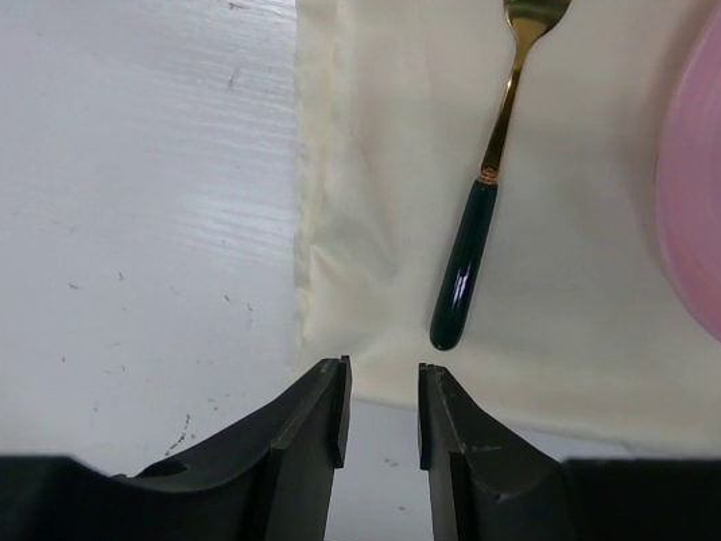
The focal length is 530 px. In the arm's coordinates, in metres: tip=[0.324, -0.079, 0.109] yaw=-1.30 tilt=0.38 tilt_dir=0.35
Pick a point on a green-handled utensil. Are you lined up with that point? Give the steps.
Green-handled utensil: pixel (534, 10)
Spot straight below the gripper: (396, 248)
Error right in the image ≈ 0.049 m
Error up in the image ≈ 0.091 m
Image right, in the arm's axes = (cos(yaw), sin(yaw)) = (cos(-1.30), sin(-1.30)) = (0.267, -0.964)
Image up, in the arm's axes = (-sin(yaw), cos(yaw)) = (0.964, 0.267)
Move = error right · image right + error up · image up = 0.049 · (0.267, -0.964) + 0.091 · (0.964, 0.267) = (0.101, -0.023) m
Goal = tip + move = (0.324, -0.079) + (0.101, -0.023) = (0.425, -0.102) m
Distance to move = √(0.101² + (-0.023)²) = 0.104 m
Lined up (within 0.02 m)? 0.104 ≥ 0.02, so no
